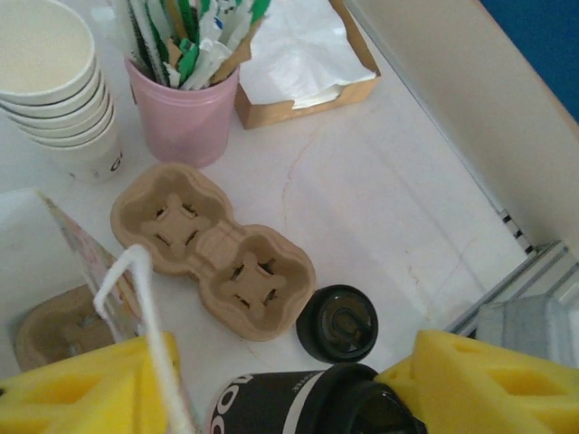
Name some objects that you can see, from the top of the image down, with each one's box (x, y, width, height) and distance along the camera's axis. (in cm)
white paper cup: [0, 0, 95, 105], 26.0 cm
white napkin: [240, 0, 135, 108], 49.6 cm
pink cup: [125, 61, 114, 106], 36.7 cm
white paper cup: [0, 61, 104, 57], 27.2 cm
white paper cup: [0, 80, 109, 49], 28.9 cm
white paper cup: [18, 94, 91, 44], 30.0 cm
white paper cup: [23, 99, 92, 48], 32.3 cm
white paper cup: [40, 118, 82, 66], 36.4 cm
brown cardboard cup holder: [111, 164, 205, 177], 39.7 cm
gray metal object: [445, 241, 134, 94], 54.6 cm
black plastic lid: [297, 285, 81, 78], 39.2 cm
brown cardboard cup holder: [14, 285, 100, 86], 33.3 cm
gray metal object: [476, 295, 99, 72], 10.3 cm
black plastic lid: [319, 381, 108, 53], 17.9 cm

